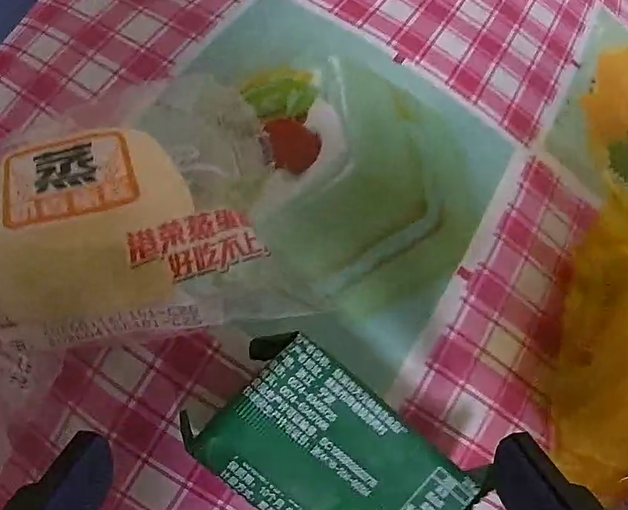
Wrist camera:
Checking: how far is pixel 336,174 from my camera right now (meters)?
0.145 meters.
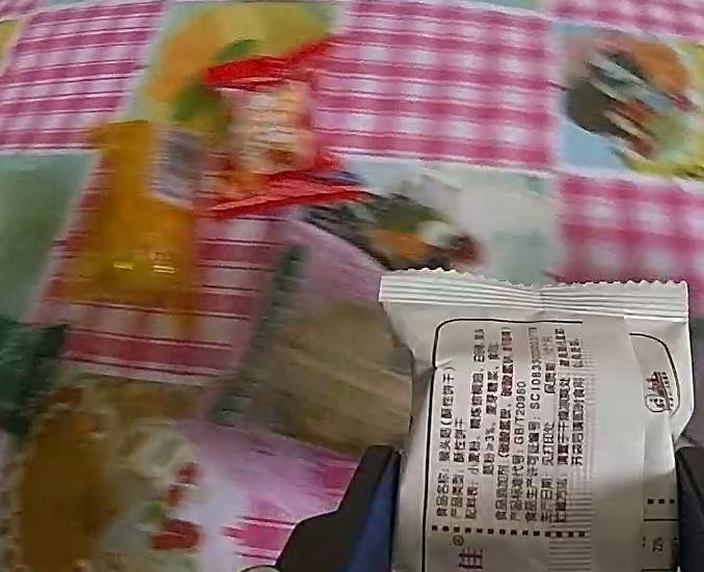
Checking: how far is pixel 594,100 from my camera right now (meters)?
0.324 meters.
